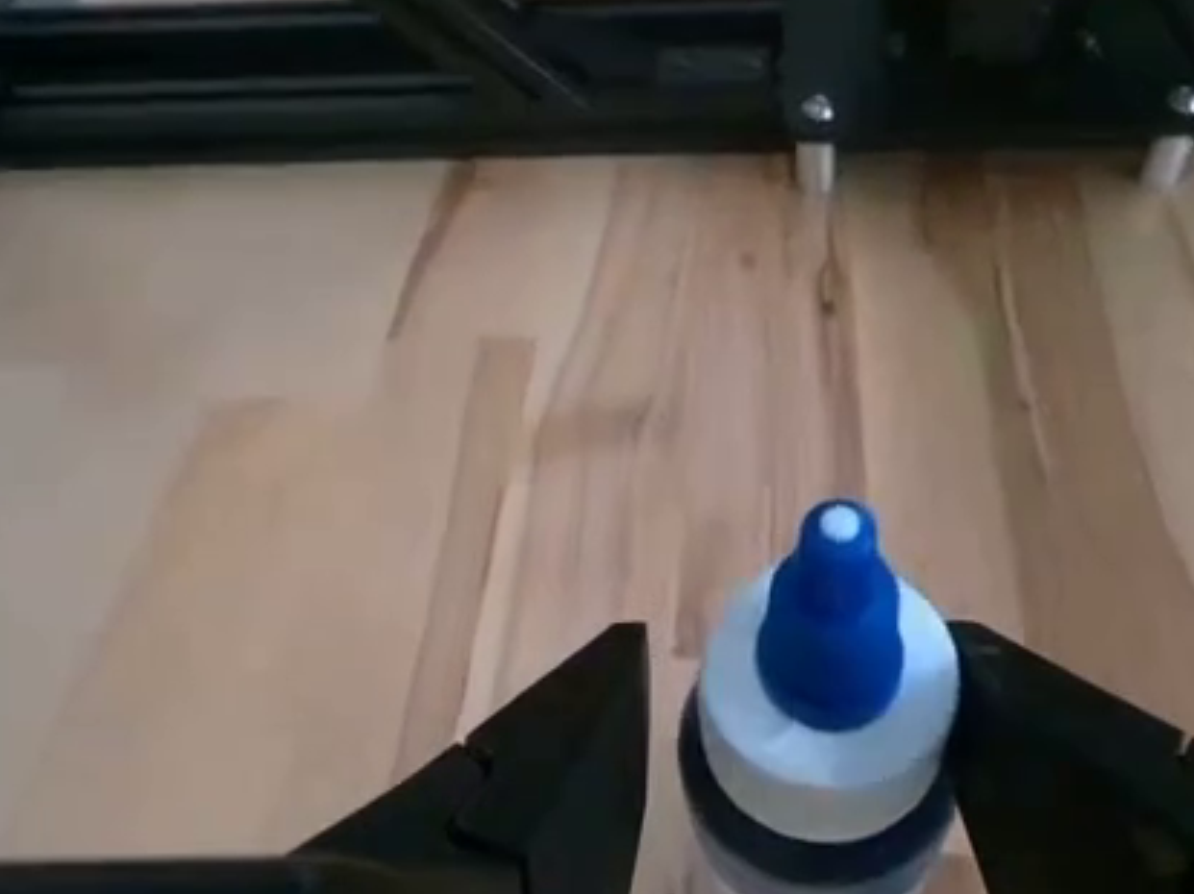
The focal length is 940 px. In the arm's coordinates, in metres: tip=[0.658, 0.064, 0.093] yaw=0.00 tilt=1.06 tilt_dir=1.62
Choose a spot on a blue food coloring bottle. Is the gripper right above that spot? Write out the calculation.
Blue food coloring bottle: pixel (826, 757)
Where the gripper would land: (804, 655)
Gap right in the image ≈ 0.002 m
Gap up in the image ≈ -0.015 m
Image right, in the arm's axes = (cos(yaw), sin(yaw)) = (cos(0.00), sin(0.00)) = (1.000, 0.000)
Image up, in the arm's axes = (-sin(yaw), cos(yaw)) = (0.000, 1.000)
Move = gap right * image right + gap up * image up = 0.002 * (1.000, 0.000) + (-0.015) * (0.000, 1.000) = (0.002, -0.015) m
Goal = tip + move = (0.658, 0.064) + (0.002, -0.015) = (0.660, 0.049) m
Distance to move = sqrt(0.002^2 + (-0.015)^2) = 0.015 m
Lined up (within 0.02 m)? 0.015 < 0.02, so yes
